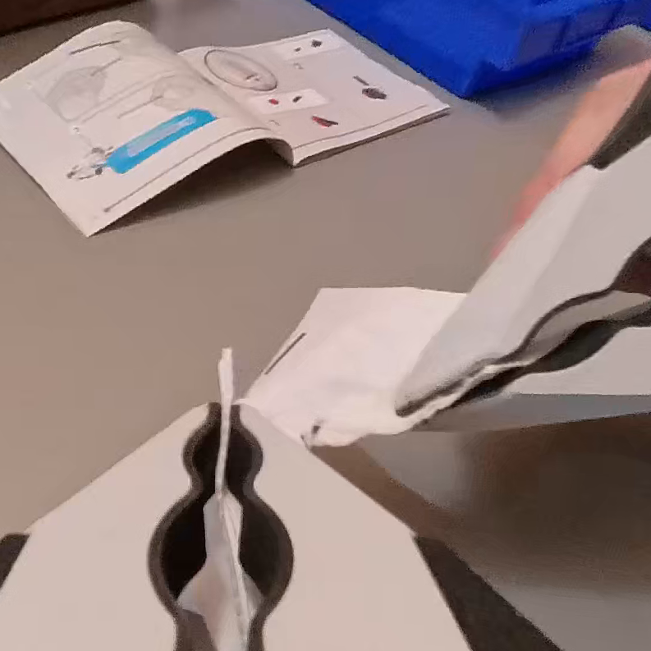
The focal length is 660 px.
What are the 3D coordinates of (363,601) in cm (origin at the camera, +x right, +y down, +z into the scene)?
(0.5, 3.6, 8.1)

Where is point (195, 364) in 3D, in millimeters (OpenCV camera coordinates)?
(-50, 16, 247)

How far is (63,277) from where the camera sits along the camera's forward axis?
0.854ft

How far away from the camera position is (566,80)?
0.55 metres

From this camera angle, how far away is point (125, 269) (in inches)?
10.77

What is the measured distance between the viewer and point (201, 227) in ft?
1.01

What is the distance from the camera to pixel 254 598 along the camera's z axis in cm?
12.3

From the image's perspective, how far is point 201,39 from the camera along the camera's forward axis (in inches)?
17.35

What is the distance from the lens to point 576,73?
0.57 metres

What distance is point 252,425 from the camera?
123 mm

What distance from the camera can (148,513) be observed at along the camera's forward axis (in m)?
0.09
